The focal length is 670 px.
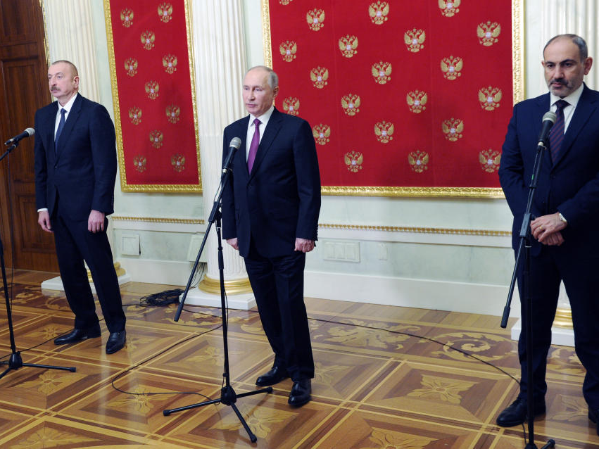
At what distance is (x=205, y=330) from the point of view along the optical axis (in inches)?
172

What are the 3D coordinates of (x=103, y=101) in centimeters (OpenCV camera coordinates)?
(-168, -106, 582)

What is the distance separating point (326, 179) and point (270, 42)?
108 cm

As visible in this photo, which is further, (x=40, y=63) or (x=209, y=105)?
(x=40, y=63)

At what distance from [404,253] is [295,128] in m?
1.90

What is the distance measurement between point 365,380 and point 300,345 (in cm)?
46

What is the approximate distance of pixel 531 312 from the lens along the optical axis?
8.38ft

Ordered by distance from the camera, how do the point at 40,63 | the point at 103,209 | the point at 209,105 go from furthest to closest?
1. the point at 40,63
2. the point at 209,105
3. the point at 103,209

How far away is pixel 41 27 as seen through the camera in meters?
5.97

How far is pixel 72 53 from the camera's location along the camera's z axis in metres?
5.53

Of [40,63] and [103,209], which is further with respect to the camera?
[40,63]

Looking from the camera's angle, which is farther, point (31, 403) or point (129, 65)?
point (129, 65)

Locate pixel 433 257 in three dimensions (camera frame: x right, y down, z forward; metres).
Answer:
(0.91, 0.22, 4.57)

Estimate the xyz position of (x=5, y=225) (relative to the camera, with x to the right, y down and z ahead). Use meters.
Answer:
(-2.85, 0.01, 6.58)

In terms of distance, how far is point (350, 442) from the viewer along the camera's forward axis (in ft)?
8.96

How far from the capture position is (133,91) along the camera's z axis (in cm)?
563

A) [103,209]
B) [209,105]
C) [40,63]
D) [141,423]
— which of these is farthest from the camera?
[40,63]

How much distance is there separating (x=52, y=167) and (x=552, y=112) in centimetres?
290

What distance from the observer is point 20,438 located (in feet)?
9.68

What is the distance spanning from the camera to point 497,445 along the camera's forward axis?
2.63 metres

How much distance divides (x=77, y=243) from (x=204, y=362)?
109 cm

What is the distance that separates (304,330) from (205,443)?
2.25 ft

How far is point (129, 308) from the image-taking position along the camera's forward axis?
5.01 m
